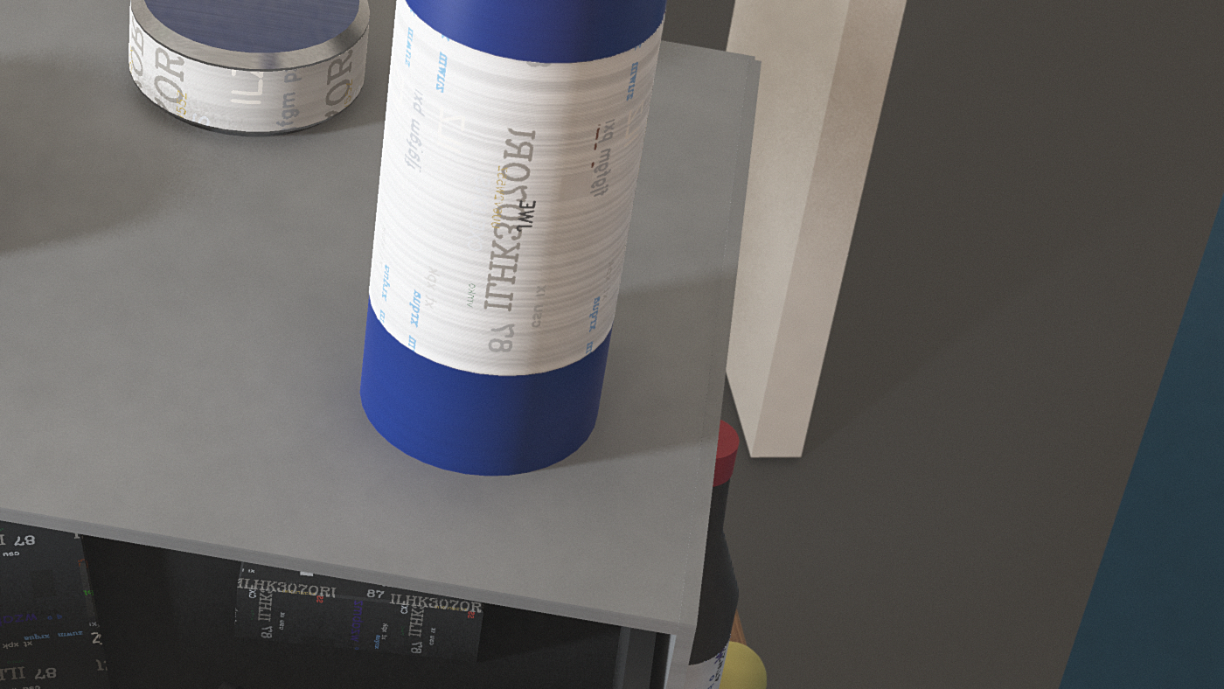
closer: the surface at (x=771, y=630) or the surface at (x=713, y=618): surface at (x=713, y=618)
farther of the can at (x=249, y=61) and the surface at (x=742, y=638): surface at (x=742, y=638)
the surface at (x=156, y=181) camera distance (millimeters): 916
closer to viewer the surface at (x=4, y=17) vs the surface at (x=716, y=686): surface at (x=4, y=17)
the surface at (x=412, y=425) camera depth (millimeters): 813
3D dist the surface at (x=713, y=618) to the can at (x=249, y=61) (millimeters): 427
